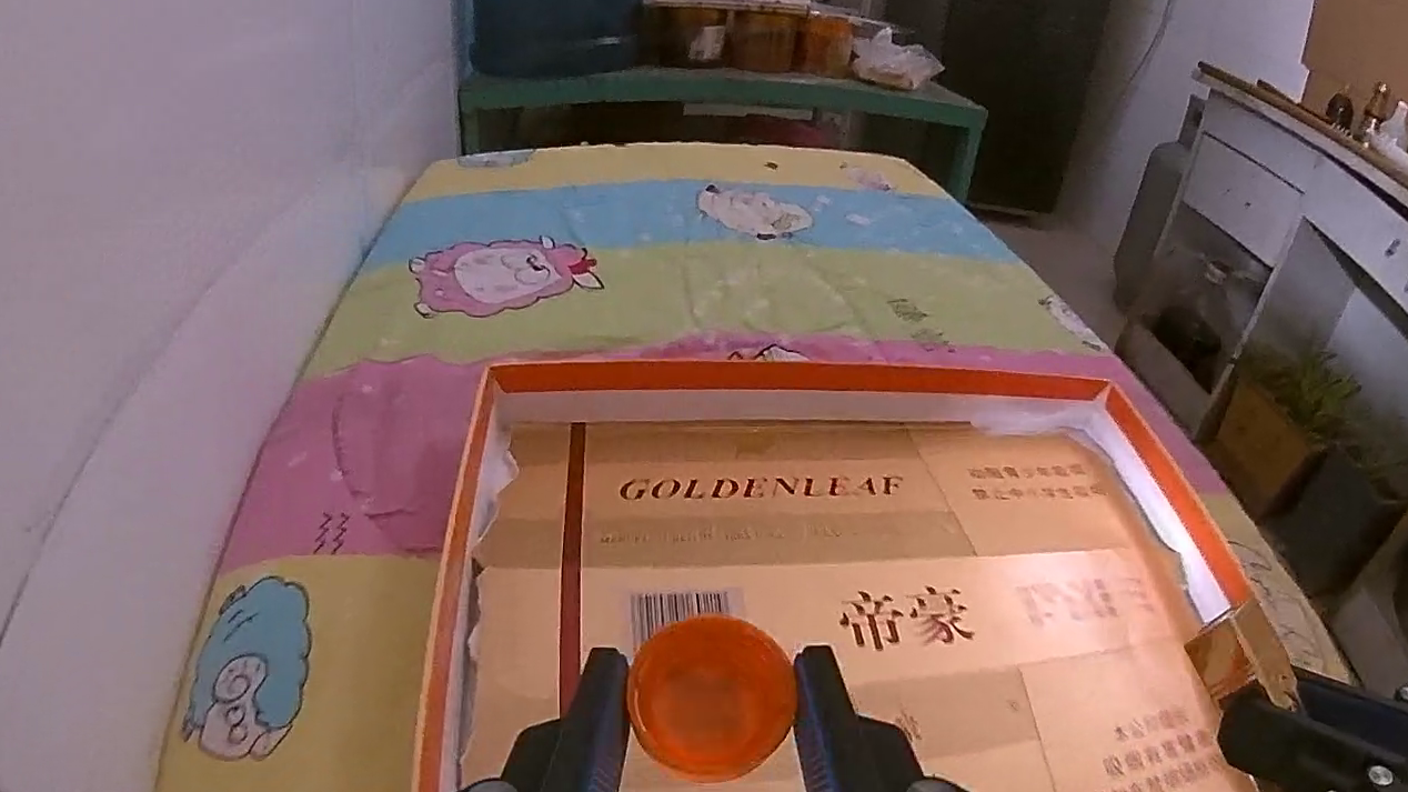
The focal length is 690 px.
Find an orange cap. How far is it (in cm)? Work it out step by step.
Location: (712, 689)
Opposite edges: (711, 615), (711, 781)
Apparent size = 781 − 615 = 166 px
Physical size ≈ 3.0 cm
Depth = focal length × physical size / apparent size = 690 × 3.0 / 166 = 12.5 cm
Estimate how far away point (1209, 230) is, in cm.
112.4
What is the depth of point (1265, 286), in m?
1.030
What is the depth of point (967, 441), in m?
0.305
